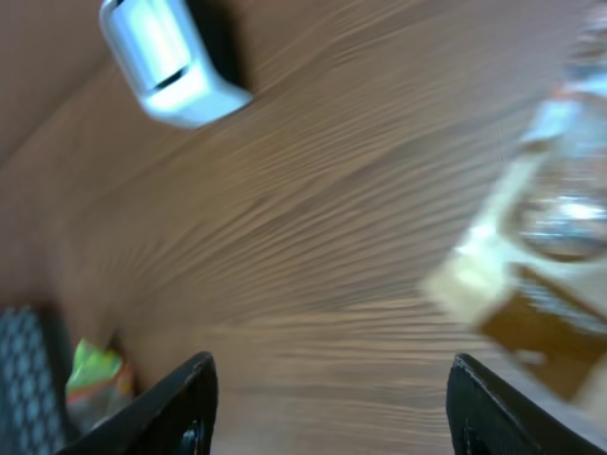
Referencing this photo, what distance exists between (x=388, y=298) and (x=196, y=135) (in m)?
0.279

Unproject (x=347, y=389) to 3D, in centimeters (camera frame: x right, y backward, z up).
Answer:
(4.1, -37.7, -15.0)

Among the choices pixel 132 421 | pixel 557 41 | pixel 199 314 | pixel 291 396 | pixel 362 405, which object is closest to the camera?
pixel 132 421

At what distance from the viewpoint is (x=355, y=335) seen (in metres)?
0.363

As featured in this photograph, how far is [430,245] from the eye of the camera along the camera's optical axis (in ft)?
1.013

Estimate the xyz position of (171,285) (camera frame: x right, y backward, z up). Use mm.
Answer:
(-166, -531, -73)

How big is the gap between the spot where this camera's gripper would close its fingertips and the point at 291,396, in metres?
0.357

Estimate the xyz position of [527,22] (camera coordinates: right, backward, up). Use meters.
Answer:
(0.143, -0.249, 0.131)

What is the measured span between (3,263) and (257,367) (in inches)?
29.60

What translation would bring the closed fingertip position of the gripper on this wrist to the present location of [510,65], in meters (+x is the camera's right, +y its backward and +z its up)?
(0.130, -0.164, 0.141)

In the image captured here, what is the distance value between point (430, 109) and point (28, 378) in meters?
0.731

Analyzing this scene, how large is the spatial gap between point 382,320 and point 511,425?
0.290m

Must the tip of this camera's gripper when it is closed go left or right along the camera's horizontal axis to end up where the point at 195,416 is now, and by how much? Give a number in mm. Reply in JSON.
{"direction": "left", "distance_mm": 27}

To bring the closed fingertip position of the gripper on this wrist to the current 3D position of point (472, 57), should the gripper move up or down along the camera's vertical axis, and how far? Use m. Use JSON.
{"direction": "up", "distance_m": 0.151}

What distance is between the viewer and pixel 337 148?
351 millimetres

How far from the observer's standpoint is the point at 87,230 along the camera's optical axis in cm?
65.2

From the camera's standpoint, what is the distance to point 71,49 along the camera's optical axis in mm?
546

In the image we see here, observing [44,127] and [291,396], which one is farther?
[44,127]

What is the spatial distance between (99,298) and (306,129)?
47.6 centimetres

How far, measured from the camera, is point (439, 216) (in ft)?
0.989

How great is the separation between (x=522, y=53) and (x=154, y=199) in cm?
43.5

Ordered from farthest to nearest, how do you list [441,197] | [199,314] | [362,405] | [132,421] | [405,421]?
1. [199,314]
2. [362,405]
3. [405,421]
4. [441,197]
5. [132,421]

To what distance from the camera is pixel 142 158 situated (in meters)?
0.537

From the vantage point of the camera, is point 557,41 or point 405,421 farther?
point 405,421

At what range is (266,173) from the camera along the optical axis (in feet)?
1.332

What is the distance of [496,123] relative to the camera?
269 mm

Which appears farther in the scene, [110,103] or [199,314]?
[110,103]
